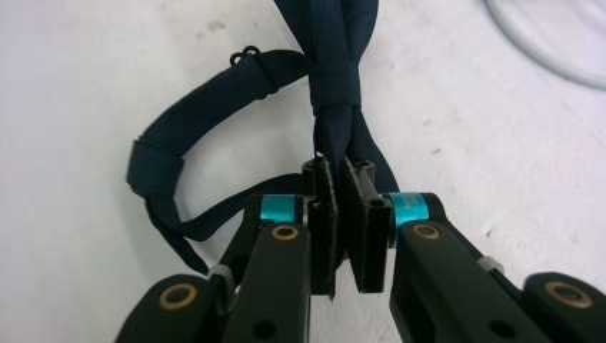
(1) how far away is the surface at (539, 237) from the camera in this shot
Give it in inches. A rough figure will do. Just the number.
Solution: 5
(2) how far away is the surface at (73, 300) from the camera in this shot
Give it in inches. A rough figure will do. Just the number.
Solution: 5
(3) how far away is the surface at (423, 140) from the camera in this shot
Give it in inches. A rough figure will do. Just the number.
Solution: 6
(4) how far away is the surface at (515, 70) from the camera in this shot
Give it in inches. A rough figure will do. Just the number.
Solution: 6
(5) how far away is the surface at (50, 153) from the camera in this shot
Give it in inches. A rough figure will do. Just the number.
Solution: 5
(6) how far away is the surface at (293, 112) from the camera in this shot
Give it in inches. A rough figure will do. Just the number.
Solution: 6
